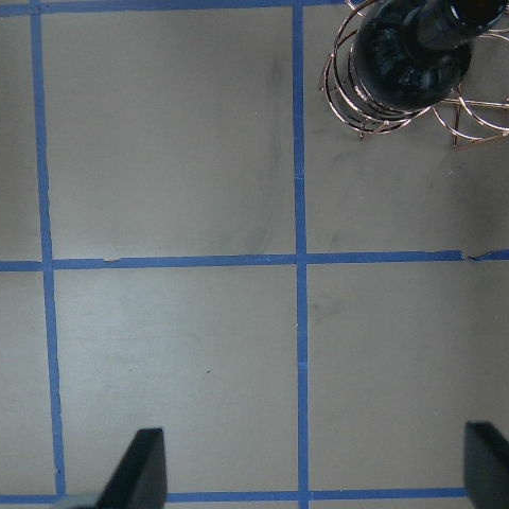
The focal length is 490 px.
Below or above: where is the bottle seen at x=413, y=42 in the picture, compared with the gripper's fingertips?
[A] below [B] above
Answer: [B]
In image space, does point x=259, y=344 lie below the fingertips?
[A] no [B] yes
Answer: [A]
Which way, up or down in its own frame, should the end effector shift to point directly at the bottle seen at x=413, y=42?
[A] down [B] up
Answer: [B]
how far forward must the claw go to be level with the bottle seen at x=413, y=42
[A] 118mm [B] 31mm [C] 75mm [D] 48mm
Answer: [A]
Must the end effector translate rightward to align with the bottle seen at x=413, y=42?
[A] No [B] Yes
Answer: [B]
